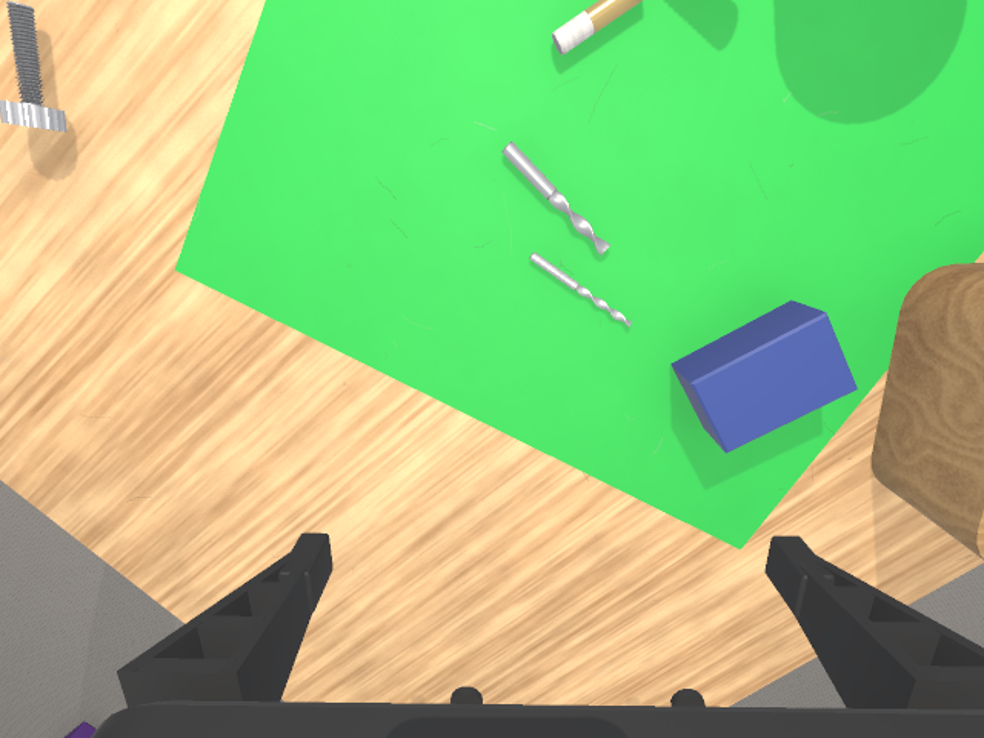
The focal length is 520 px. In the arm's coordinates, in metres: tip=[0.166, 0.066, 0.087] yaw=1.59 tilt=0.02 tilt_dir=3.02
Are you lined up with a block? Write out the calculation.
Block: at (764, 374)
Going straight down, the gripper lands at: (521, 355)
Offset right in the picture ≈ 0.121 m
Offset up in the picture ≈ 0.000 m
Picture right, in the arm's axes = (cos(yaw), sin(yaw)) = (cos(1.59), sin(1.59)) = (-0.019, 1.000)
Picture up, in the arm's axes = (-sin(yaw), cos(yaw)) = (-1.000, -0.019)
Move = offset right × picture right + offset up × picture up = 0.121 × (-0.019, 1.000) + 0.000 × (-1.000, -0.019) = (-0.002, 0.121) m
New position = tip + move = (0.166, 0.066) + (-0.002, 0.121) = (0.164, 0.187) m
Distance to move = √((-0.002)² + 0.121²) = 0.121 m
Lined up (within 0.02 m)? 0.121 ≥ 0.02, so no
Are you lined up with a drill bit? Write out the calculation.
Drill bit: at (577, 286)
Going straight down, the gripper lands at: (521, 355)
Offset right in the picture ≈ 0.030 m
Offset up in the picture ≈ 0.039 m
Picture right, in the arm's axes = (cos(yaw), sin(yaw)) = (cos(1.59), sin(1.59)) = (-0.019, 1.000)
Picture up, in the arm's axes = (-sin(yaw), cos(yaw)) = (-1.000, -0.019)
Move = offset right × picture right + offset up × picture up = 0.030 × (-0.019, 1.000) + 0.039 × (-1.000, -0.019) = (-0.040, 0.029) m
New position = tip + move = (0.166, 0.066) + (-0.040, 0.029) = (0.126, 0.095) m
Distance to move = √((-0.040)² + 0.029²) = 0.049 m
Lined up (within 0.02 m)? 0.049 ≥ 0.02, so no
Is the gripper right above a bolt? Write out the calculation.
Bolt: at (28, 76)
Going straight down, the gripper lands at: (521, 355)
Offset right in the picture ≈ -0.232 m
Offset up in the picture ≈ 0.141 m
Picture right, in the arm's axes = (cos(yaw), sin(yaw)) = (cos(1.59), sin(1.59)) = (-0.019, 1.000)
Picture up, in the arm's axes = (-sin(yaw), cos(yaw)) = (-1.000, -0.019)
Move = offset right × picture right + offset up × picture up = -0.232 × (-0.019, 1.000) + 0.141 × (-1.000, -0.019) = (-0.137, -0.235) m
New position = tip + move = (0.166, 0.066) + (-0.137, -0.235) = (0.029, -0.169) m
Distance to move = √((-0.137)² + (-0.235)²) = 0.272 m
Lined up (within 0.02 m)? 0.272 ≥ 0.02, so no
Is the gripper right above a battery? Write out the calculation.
Battery: at (589, 23)
Going straight down, the gripper lands at: (521, 355)
Offset right in the picture ≈ 0.029 m
Offset up in the picture ≈ 0.160 m
Picture right, in the arm's axes = (cos(yaw), sin(yaw)) = (cos(1.59), sin(1.59)) = (-0.019, 1.000)
Picture up, in the arm's axes = (-sin(yaw), cos(yaw)) = (-1.000, -0.019)
Move = offset right × picture right + offset up × picture up = 0.029 × (-0.019, 1.000) + 0.160 × (-1.000, -0.019) = (-0.161, 0.026) m
New position = tip + move = (0.166, 0.066) + (-0.161, 0.026) = (0.005, 0.092) m
Distance to move = √((-0.161)² + 0.026²) = 0.163 m
Lined up (within 0.02 m)? 0.163 ≥ 0.02, so no
